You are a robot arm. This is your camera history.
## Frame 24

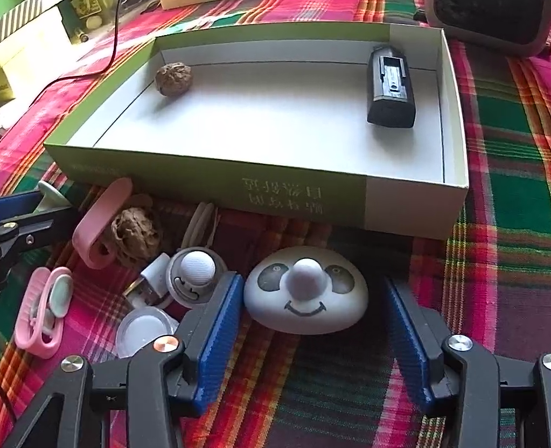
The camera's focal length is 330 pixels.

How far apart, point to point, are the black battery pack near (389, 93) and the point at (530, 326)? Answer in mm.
around 136 millimetres
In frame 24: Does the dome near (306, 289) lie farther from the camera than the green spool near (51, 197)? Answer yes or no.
no
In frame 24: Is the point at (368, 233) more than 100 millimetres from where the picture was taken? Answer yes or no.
yes
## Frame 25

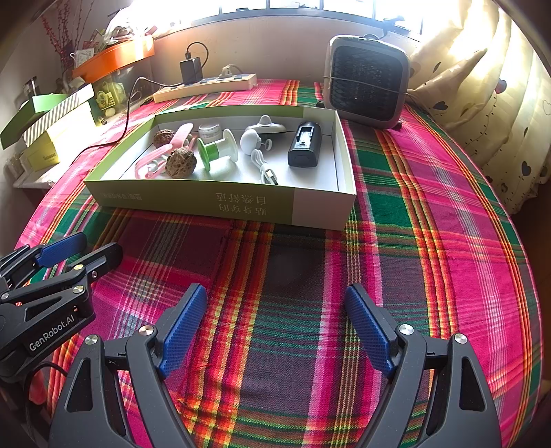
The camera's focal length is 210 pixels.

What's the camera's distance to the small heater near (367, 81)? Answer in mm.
around 206 millimetres
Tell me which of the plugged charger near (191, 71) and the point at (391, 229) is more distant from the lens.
the plugged charger near (191, 71)
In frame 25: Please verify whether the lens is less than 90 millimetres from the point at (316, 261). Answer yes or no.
no
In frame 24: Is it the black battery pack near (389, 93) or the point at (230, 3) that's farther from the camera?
the point at (230, 3)
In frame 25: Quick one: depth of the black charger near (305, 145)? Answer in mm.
around 178 millimetres
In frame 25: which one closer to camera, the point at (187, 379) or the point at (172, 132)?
the point at (187, 379)
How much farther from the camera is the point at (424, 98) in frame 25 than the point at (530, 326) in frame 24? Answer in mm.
241 millimetres
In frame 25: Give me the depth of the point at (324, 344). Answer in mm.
around 101 millimetres
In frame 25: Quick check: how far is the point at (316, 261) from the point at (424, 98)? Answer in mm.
around 523 millimetres
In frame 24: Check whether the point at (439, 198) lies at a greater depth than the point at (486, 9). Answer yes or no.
no
